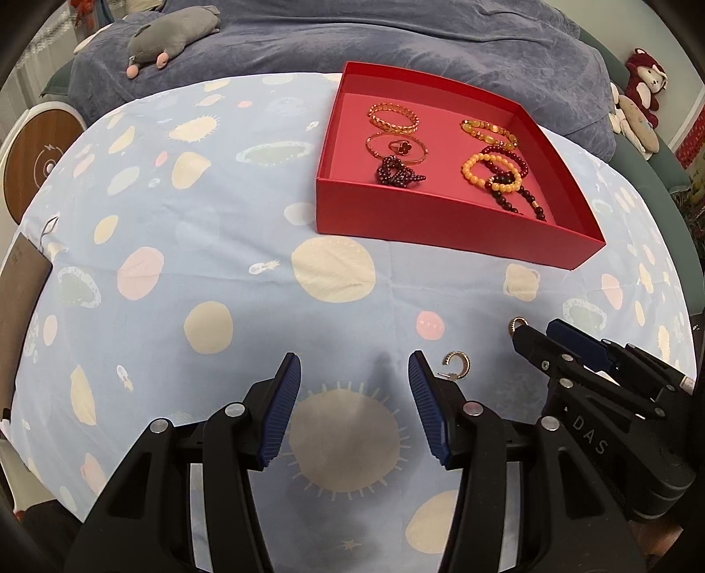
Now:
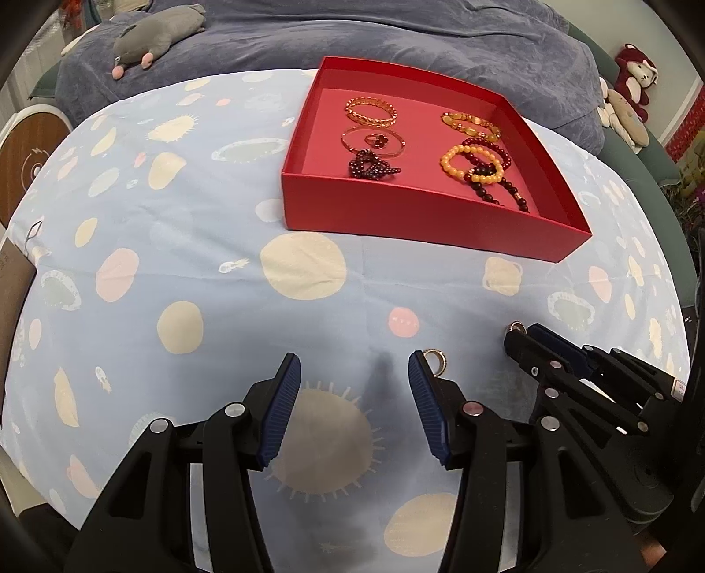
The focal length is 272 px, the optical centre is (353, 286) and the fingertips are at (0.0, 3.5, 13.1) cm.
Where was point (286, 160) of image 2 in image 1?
[320, 165]
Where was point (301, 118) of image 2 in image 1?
[331, 123]
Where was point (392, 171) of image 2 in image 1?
[417, 178]
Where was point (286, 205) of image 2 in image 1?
[317, 209]
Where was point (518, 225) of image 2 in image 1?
[536, 232]
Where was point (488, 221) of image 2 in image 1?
[507, 228]
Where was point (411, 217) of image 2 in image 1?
[438, 224]
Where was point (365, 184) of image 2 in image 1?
[393, 191]
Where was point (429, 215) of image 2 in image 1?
[455, 223]
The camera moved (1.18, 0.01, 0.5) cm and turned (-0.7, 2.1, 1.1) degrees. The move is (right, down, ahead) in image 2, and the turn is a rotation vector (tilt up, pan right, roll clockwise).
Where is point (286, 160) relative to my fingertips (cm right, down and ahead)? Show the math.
Same point in image 1: (320, 165)
Lens distortion: too large to triangulate
Estimated depth ≈ 13.8 cm
Right of the camera ≈ -3.7 cm
Down from the camera ≈ -7.1 cm
From the fingertips = (right, down, depth) − fingertips = (-3.7, -7.1, 13.8) − (0.0, 3.5, 13.1) = (-3.7, -10.6, 0.7) cm
Between the fingers? no
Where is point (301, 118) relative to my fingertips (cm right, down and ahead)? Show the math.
Same point in image 1: (331, 123)
Lens distortion: too large to triangulate
Estimated depth ≈ 16.4 cm
Right of the camera ≈ -3.7 cm
Down from the camera ≈ -11.9 cm
From the fingertips = (right, down, depth) − fingertips = (-3.7, -11.9, 16.4) − (0.0, 3.5, 13.1) = (-3.7, -15.4, 3.3) cm
Between the fingers? no
